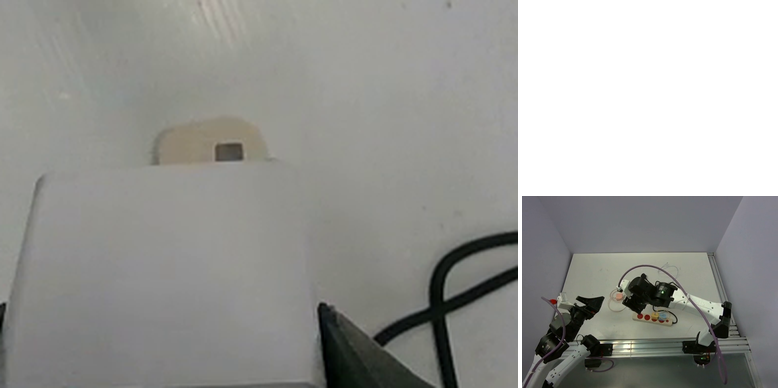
Seen from the camera, the white charger located at 158,276 lies at a depth of 0.134 m.
The camera sees the spot at pixel 194,367 at a depth of 0.120 m.
Comparing the spot at pixel 134,241 and the spot at pixel 349,129, the more distant object is the spot at pixel 349,129.
When the spot at pixel 203,192 and the spot at pixel 282,114 are compared by camera distance, the farther is the spot at pixel 282,114.
In this image, the depth of the spot at pixel 207,89 is roughly 0.381 m.
In the real scene, the spot at pixel 282,114 and the white charger located at 158,276 are separated by 0.261 m, point to point.
The range from the camera to the spot at pixel 375,323 is 0.404 m.
